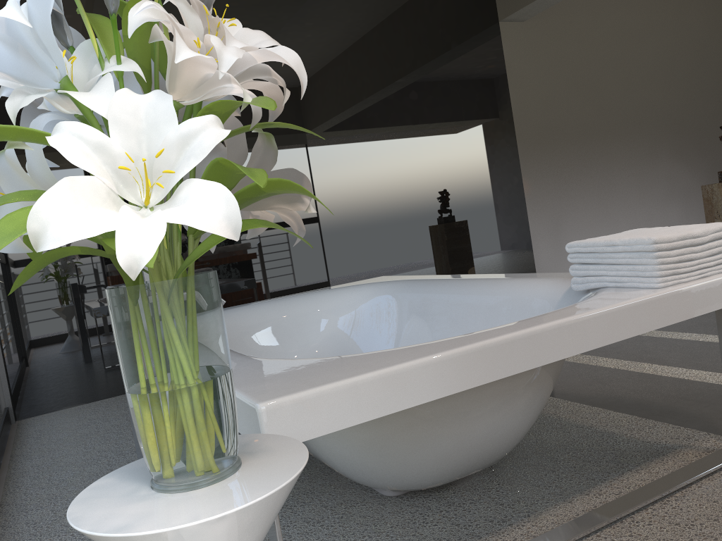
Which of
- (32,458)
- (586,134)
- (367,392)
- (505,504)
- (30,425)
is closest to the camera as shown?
(367,392)

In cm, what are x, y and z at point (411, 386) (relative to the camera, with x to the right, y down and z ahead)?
(9, 23, 117)

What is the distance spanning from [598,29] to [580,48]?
0.32 metres

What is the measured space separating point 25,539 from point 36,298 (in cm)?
207

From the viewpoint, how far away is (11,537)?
6.36ft

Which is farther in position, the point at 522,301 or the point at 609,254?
the point at 522,301

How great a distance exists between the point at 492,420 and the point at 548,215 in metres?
4.19

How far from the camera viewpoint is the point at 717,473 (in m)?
1.60

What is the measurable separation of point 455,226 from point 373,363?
389 cm

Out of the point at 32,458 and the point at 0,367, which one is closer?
the point at 32,458

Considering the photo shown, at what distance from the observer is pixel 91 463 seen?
2.56m

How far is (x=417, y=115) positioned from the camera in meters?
4.87

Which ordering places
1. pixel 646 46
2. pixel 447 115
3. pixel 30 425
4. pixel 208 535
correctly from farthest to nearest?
1. pixel 646 46
2. pixel 447 115
3. pixel 30 425
4. pixel 208 535

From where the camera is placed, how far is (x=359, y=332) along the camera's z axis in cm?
293

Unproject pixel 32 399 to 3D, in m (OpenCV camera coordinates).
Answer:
(-1.91, 0.79, 3.64)

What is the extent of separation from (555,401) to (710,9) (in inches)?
235

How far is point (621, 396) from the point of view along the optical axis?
91.5 inches

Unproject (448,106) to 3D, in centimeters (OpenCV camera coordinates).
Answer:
(70, -127, 501)

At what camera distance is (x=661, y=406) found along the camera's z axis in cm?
215

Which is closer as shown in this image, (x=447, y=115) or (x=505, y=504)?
(x=505, y=504)

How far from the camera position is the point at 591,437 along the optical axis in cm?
198

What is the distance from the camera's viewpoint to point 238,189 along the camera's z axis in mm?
870

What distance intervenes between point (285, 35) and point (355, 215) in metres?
1.36
